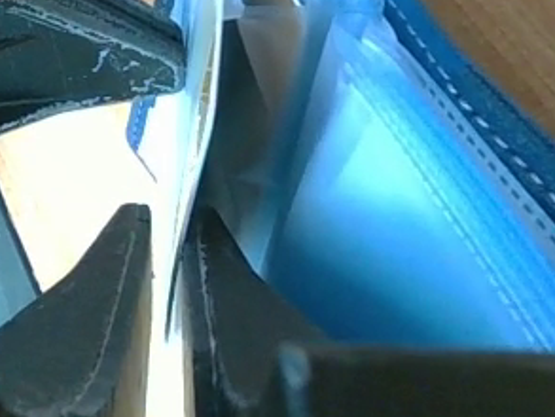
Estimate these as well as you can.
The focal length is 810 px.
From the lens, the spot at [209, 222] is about 12.6 centimeters away.
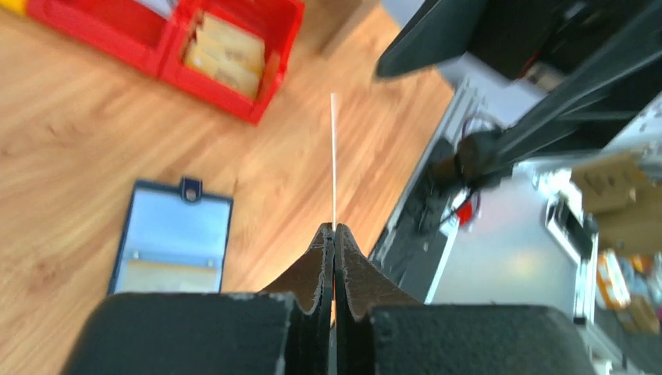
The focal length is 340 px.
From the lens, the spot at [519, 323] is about 3.1 centimeters away.
